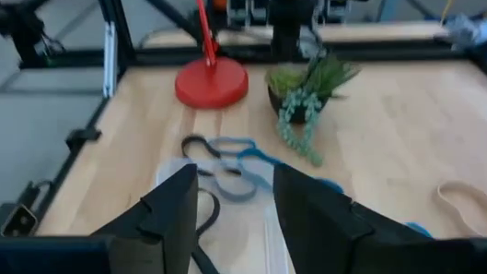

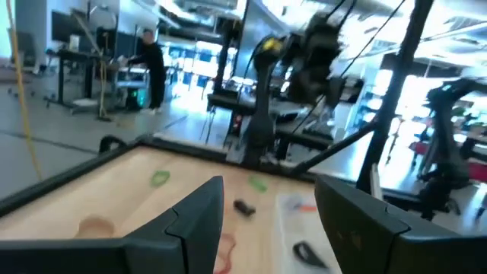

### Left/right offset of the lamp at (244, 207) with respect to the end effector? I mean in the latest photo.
left 0.5 inches

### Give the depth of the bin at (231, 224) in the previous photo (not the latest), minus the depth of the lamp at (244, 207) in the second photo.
-5.9 inches

